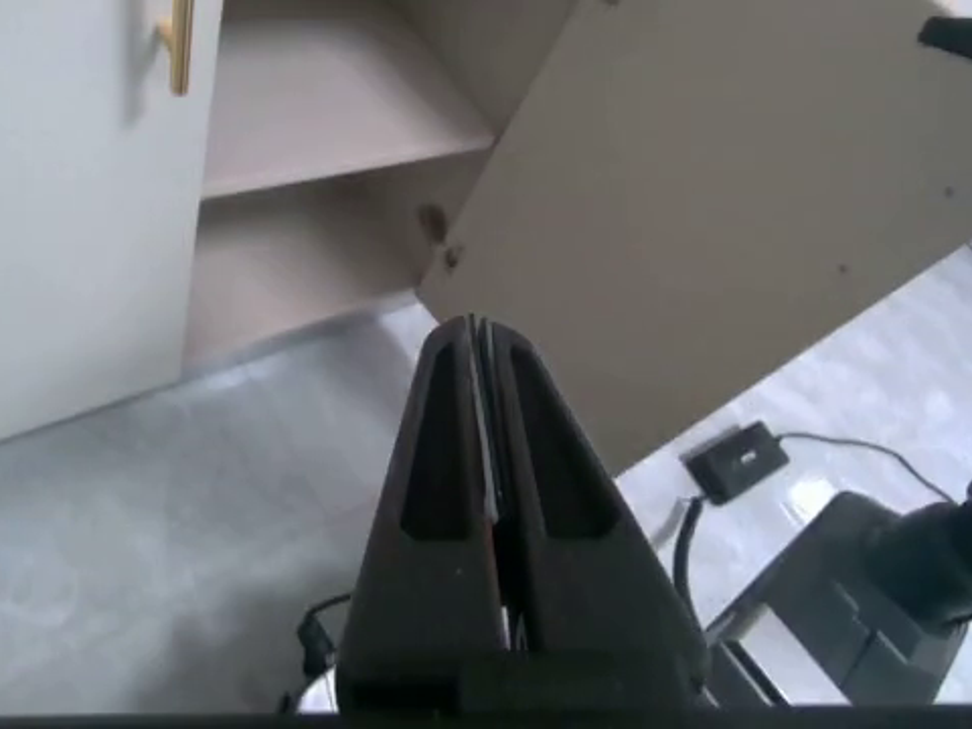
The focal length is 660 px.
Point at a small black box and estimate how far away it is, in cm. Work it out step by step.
Location: (736, 456)
Opposite edges: (723, 435), (751, 487)
Size in pixels = √((751 - 723)² + (487 - 435)²) = 59 px
Physical size ≈ 10.5 cm
Depth = focal length · physical size / size in pixels = 660 · 10.5 / 59 = 117.5 cm
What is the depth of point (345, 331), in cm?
103.8
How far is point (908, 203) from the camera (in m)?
0.522
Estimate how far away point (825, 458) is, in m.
1.372
